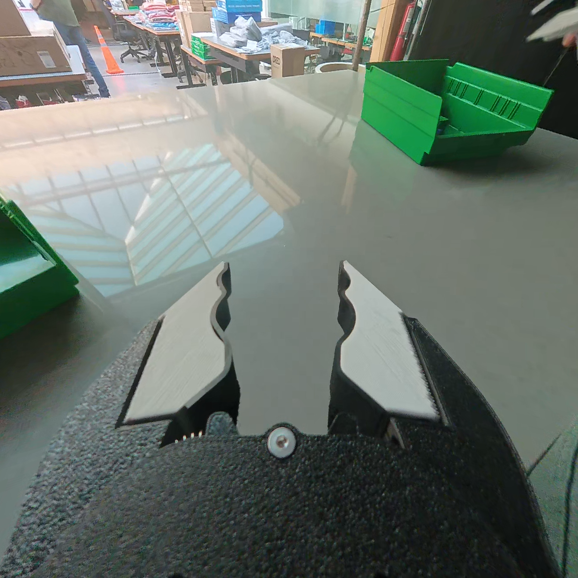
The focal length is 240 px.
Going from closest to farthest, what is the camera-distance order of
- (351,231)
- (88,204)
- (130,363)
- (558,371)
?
(130,363) → (558,371) → (351,231) → (88,204)

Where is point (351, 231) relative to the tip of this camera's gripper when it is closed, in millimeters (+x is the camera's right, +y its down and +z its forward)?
(85, -64, 177)

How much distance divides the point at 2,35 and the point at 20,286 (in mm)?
2566

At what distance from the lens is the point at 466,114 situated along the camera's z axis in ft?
1.758

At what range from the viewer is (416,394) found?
6.6 centimetres

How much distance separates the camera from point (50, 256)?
20.7 centimetres

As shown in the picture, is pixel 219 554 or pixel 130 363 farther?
pixel 130 363

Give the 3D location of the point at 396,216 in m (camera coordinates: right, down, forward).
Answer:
(0.155, -0.105, 0.351)

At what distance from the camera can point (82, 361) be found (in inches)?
8.28

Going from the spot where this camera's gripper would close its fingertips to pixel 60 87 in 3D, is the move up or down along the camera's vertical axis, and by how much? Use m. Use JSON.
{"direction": "up", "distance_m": 1.409}

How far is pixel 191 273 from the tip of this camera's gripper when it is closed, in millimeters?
168

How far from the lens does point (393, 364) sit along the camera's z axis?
0.243 ft

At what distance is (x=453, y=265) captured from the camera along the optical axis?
28.9 cm

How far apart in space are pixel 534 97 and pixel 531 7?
1.366 metres

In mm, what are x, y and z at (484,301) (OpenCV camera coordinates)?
(207, 13, 256)

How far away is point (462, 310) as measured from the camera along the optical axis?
249 mm

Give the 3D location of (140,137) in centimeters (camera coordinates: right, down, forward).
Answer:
(-31.8, -32.5, 51.8)

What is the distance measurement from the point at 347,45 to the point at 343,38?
1.211 feet

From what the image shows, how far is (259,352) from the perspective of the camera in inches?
8.59

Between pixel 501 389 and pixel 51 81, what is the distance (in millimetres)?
2705

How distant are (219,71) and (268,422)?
4522 mm

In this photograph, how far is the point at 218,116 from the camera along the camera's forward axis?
0.606 metres

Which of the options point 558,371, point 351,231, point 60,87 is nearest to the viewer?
point 558,371

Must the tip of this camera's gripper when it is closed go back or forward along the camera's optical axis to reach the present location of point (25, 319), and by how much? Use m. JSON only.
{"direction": "forward", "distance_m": 0.069}

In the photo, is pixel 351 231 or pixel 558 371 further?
pixel 351 231

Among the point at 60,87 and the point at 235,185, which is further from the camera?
the point at 60,87

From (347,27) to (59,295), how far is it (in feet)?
19.140
